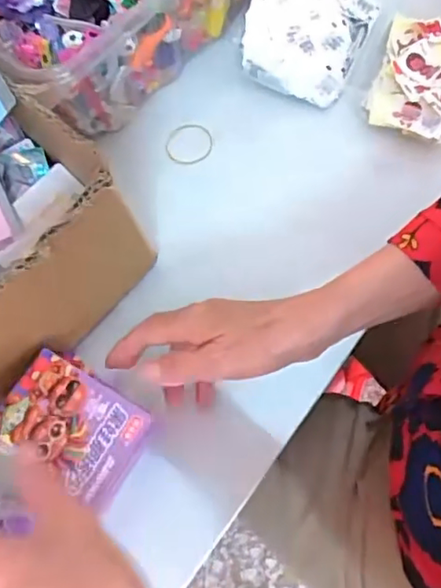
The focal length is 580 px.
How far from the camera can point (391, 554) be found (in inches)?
18.35

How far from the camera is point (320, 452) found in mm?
547

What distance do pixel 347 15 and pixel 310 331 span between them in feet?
1.138

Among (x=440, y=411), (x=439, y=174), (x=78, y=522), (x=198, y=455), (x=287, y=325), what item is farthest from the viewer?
(x=439, y=174)

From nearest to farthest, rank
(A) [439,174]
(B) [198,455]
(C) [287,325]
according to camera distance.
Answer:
(C) [287,325], (B) [198,455], (A) [439,174]

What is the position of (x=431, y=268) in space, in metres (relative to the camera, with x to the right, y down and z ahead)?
(0.134, -0.018, 0.359)

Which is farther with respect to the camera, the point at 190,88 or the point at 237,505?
the point at 190,88

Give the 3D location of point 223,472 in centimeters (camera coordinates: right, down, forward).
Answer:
(0.4, 12.7, 44.4)

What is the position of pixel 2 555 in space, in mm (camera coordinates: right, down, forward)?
(-94, 111, 274)

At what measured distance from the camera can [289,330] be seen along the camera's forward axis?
36.0 cm

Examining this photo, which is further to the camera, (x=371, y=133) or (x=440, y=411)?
(x=371, y=133)

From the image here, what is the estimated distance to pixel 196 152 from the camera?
519 mm

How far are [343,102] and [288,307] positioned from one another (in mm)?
250

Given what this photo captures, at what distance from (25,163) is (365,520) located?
0.384 meters

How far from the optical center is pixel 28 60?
48.1 centimetres

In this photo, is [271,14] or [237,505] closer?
[237,505]

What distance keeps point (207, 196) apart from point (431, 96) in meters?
0.225

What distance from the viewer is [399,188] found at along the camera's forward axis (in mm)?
506

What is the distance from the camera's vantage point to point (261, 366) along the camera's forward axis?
36.6cm

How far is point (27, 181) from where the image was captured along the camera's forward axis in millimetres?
432

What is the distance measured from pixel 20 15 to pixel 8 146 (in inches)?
5.78

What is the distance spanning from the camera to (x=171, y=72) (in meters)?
0.529

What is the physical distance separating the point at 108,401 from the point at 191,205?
19.6 centimetres
